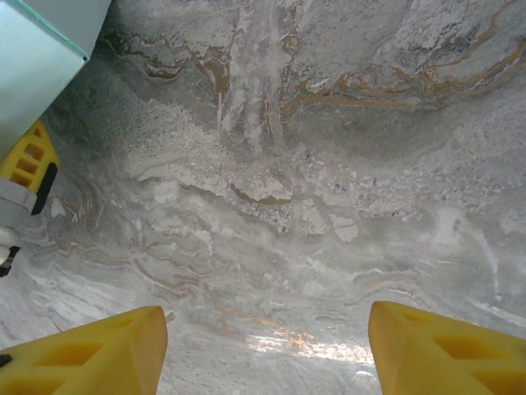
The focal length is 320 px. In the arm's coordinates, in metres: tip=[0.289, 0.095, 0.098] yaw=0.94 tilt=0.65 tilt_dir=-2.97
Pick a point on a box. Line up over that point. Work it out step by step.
Box: at (41, 58)
Where the gripper would land: (344, 264)
Error right in the image ≈ -0.137 m
Error up in the image ≈ 0.111 m
Image right, in the arm's axes = (cos(yaw), sin(yaw)) = (cos(0.94), sin(0.94)) = (0.590, 0.808)
Image up, in the arm's axes = (-sin(yaw), cos(yaw)) = (-0.808, 0.590)
Move = error right * image right + error up * image up = -0.137 * (0.590, 0.808) + 0.111 * (-0.808, 0.590) = (-0.171, -0.045) m
Target = tip + move = (0.289, 0.095) + (-0.171, -0.045) = (0.118, 0.050) m
Distance to move = sqrt((-0.171)^2 + (-0.045)^2) = 0.177 m
Lined up to begin with (within 0.02 m)? 0.177 >= 0.02, so no
